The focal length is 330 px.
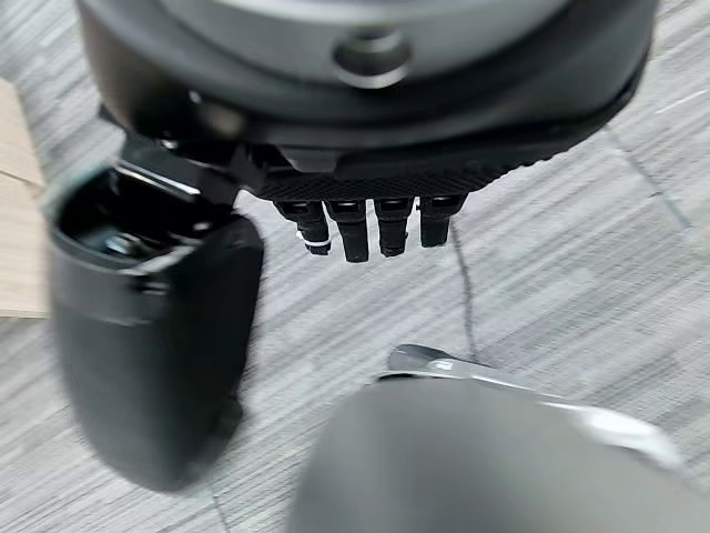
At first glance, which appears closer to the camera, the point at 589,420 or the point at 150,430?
the point at 150,430

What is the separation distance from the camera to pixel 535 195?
0.58m

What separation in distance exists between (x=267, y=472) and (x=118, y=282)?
707 mm

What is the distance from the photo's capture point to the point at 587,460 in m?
0.16

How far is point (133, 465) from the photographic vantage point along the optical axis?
0.11 meters

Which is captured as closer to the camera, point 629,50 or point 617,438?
point 629,50

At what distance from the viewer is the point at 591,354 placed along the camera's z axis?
1.823 ft

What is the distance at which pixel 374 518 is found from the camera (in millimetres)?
154

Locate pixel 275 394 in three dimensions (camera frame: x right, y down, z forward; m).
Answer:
(-0.152, 0.226, 0.647)

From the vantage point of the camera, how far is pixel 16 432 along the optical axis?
76.3 centimetres

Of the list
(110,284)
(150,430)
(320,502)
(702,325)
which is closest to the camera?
(110,284)

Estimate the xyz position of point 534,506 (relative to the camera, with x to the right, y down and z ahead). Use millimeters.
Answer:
(78, 100, 146)

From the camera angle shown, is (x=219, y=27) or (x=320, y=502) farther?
(x=320, y=502)

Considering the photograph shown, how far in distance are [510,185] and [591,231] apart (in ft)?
0.50

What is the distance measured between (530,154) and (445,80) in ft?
0.09

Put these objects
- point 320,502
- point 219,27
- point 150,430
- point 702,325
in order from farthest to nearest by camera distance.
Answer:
point 702,325 → point 320,502 → point 150,430 → point 219,27

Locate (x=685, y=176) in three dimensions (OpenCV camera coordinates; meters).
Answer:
(0.544, -0.168, 0.546)

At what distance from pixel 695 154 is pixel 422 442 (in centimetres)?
70.3

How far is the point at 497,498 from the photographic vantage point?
5.92 inches

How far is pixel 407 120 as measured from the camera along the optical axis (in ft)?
0.17

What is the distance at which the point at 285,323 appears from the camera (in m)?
0.65

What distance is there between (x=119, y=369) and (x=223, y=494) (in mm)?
734

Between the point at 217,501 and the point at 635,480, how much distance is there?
0.74 m
